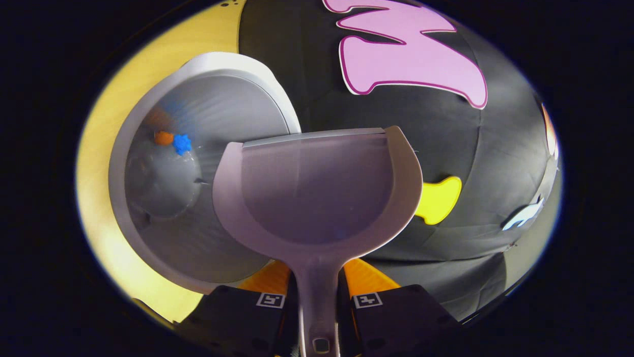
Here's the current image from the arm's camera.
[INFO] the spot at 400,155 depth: 6.1 in
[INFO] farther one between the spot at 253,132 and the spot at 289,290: the spot at 253,132
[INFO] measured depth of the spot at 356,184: 6.2 in
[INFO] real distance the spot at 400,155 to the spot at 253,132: 6.9 in
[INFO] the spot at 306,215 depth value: 6.1 in
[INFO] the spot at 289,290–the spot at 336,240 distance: 2.9 in
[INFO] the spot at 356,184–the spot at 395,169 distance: 1.8 in
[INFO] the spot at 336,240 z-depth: 5.5 in
